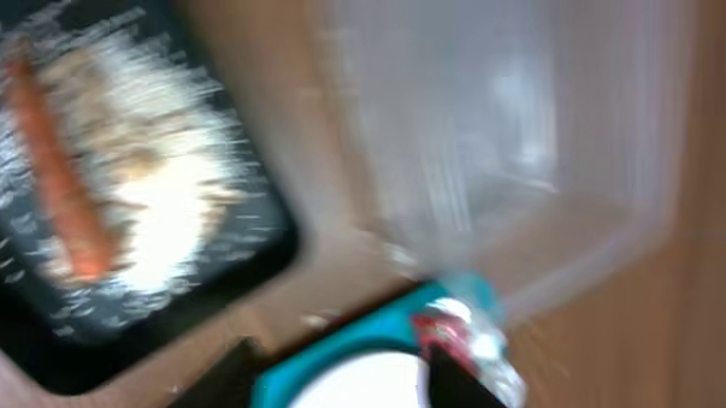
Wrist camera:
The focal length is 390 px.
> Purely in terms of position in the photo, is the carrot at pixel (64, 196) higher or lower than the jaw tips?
higher
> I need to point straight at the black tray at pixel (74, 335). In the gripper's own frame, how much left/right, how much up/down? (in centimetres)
left: 18.2; down: 11.5
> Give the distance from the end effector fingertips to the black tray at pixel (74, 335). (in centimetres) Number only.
25.1
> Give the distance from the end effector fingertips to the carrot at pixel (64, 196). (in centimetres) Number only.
20.0
